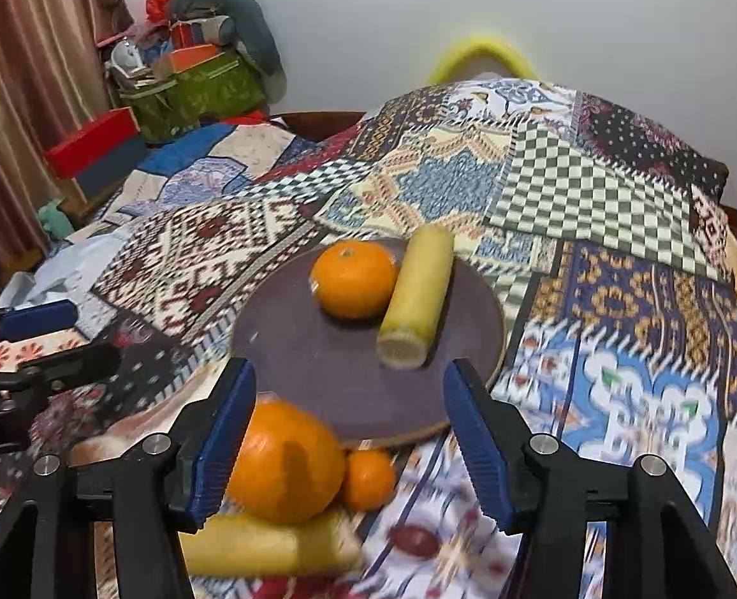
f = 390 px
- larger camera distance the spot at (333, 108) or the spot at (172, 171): spot at (333, 108)
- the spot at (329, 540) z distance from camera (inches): 6.3
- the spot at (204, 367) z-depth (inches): 10.7
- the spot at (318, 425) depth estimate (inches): 6.7
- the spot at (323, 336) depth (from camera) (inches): 11.3
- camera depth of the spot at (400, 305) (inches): 10.1
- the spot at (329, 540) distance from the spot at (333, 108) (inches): 66.4
